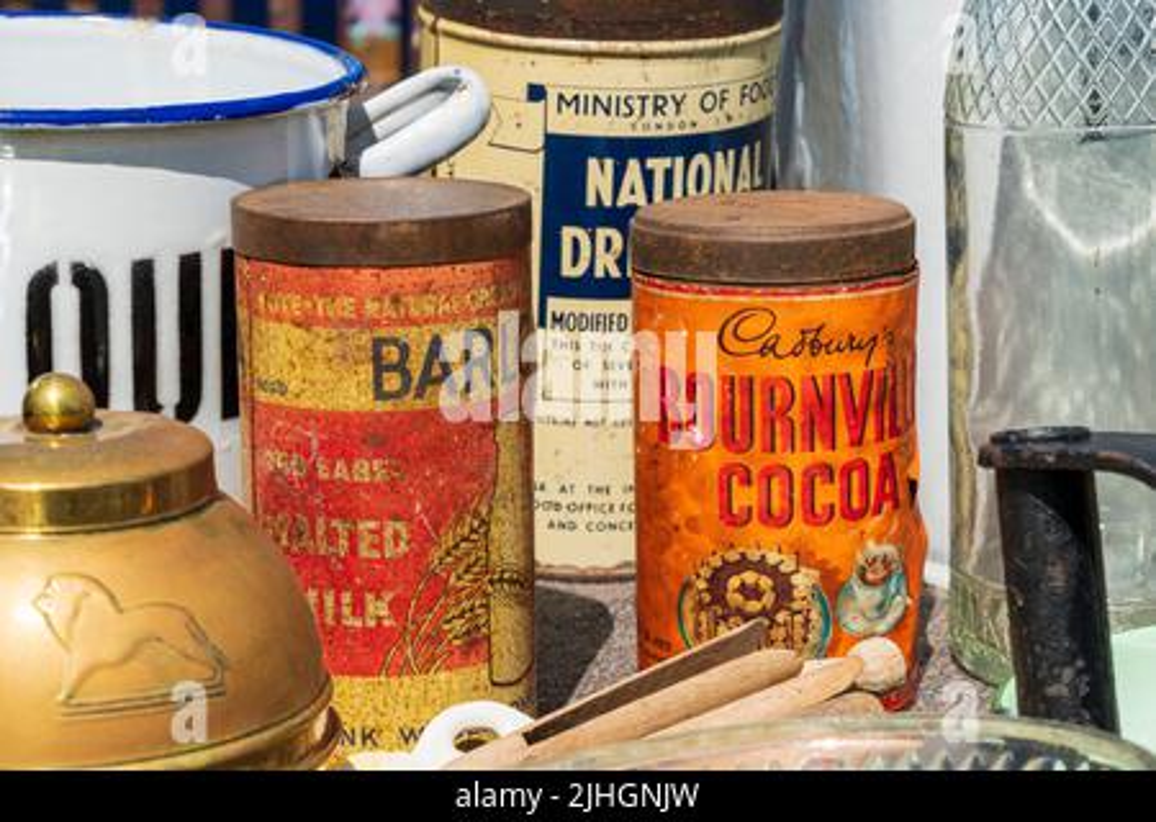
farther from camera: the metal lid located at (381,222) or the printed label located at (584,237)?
the printed label

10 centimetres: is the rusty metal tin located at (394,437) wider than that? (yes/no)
no

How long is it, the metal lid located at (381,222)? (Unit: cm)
roughly 7.6 centimetres

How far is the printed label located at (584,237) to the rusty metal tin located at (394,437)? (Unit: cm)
roughly 21.1 centimetres

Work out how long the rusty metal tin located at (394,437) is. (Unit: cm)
roughly 14.5 centimetres

